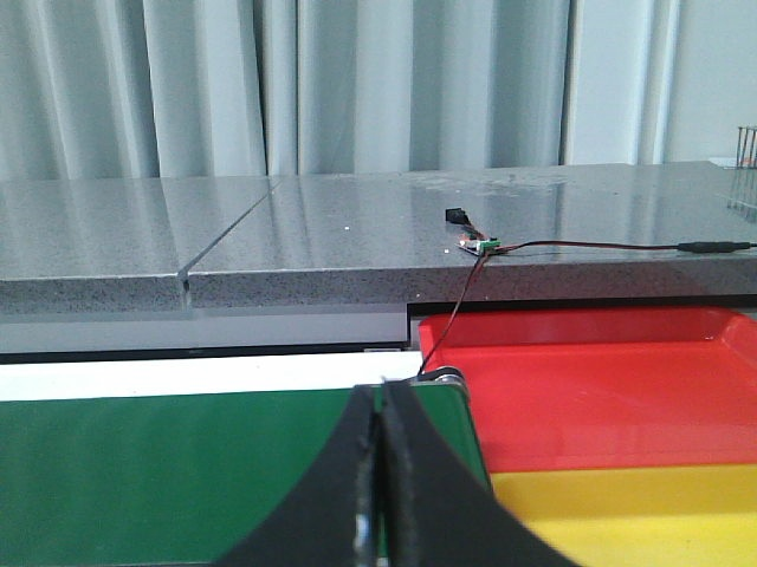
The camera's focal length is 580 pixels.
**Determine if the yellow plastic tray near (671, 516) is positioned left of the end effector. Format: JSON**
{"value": false}

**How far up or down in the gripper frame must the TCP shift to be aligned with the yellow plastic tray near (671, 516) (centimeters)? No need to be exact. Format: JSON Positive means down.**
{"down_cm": 20}

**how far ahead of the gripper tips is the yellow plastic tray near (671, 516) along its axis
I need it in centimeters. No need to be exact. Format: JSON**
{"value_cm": 19}

